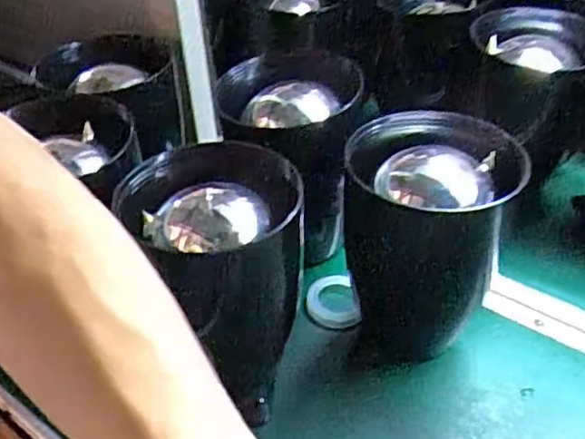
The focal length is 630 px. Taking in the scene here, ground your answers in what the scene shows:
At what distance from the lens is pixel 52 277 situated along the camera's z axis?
21.3 cm

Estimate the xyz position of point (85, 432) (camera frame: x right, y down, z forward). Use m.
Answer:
(-0.075, 0.077, 0.227)

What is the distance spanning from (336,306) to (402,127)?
18.2 cm

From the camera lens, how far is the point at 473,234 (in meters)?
0.45

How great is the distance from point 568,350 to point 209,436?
43.6 cm

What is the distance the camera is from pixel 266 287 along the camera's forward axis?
0.45 meters

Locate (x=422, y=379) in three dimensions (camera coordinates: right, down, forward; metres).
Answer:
(0.110, 0.136, 0.532)

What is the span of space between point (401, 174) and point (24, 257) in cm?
32.1

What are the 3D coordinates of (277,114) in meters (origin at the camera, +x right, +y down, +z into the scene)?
(-0.014, -0.092, 0.552)

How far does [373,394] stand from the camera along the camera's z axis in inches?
20.92

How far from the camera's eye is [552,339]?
557 mm

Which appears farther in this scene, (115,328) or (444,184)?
(444,184)

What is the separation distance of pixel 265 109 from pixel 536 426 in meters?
0.34

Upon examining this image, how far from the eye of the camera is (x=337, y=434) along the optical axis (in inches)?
19.87

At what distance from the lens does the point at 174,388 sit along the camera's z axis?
0.21 meters

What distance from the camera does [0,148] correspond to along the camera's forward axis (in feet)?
0.80

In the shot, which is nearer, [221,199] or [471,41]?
[221,199]

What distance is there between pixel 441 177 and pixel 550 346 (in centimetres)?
20.0

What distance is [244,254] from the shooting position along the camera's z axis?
0.40 meters

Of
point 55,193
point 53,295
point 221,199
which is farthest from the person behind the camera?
point 221,199

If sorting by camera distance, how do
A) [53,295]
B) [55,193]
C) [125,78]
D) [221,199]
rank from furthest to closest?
[125,78] → [221,199] → [55,193] → [53,295]

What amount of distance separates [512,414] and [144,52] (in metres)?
0.50

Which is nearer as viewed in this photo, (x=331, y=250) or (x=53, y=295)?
(x=53, y=295)
